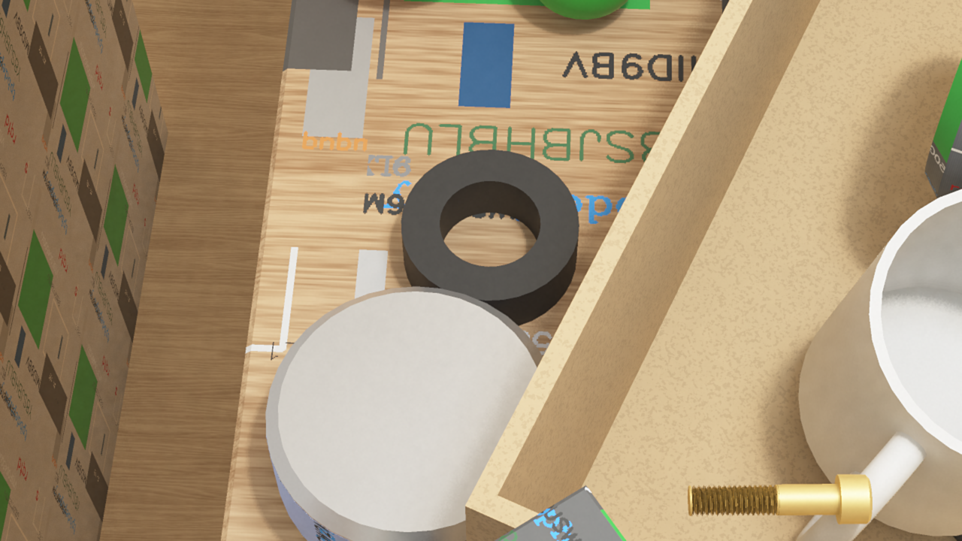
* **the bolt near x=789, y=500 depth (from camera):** 0.448 meters.
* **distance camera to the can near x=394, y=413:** 0.515 meters.
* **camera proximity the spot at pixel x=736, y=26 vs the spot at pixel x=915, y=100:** The spot at pixel x=736, y=26.
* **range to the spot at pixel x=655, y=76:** 0.619 meters.
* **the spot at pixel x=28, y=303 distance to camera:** 1.230 meters.
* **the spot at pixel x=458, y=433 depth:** 0.512 meters.
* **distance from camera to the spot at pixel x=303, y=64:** 0.623 meters.
